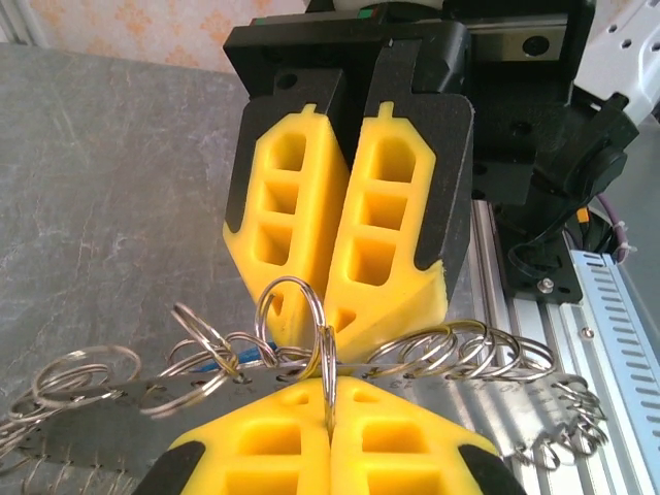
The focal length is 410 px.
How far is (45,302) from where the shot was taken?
333 millimetres

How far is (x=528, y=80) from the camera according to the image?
0.115 meters

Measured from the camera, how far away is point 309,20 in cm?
11.6

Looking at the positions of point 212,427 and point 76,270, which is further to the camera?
point 76,270

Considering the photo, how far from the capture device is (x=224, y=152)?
0.483 metres

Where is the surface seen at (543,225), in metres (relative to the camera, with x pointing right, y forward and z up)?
(0.208, 0.382, 0.022)

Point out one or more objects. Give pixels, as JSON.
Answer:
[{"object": "keyring", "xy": [485, 363]}]

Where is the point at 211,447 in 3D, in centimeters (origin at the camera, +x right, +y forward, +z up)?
(-1.8, 6.3, -3.1)

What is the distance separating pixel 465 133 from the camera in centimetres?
9.0

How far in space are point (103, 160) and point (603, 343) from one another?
535 mm

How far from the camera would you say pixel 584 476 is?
0.902 ft

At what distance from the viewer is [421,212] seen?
0.301ft

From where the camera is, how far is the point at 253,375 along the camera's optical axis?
0.312 feet

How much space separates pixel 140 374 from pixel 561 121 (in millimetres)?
304

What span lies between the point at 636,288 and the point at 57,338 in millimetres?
516

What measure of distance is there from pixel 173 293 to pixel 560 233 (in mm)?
373

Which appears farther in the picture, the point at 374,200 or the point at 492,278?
the point at 492,278

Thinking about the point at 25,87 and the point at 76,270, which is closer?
the point at 76,270
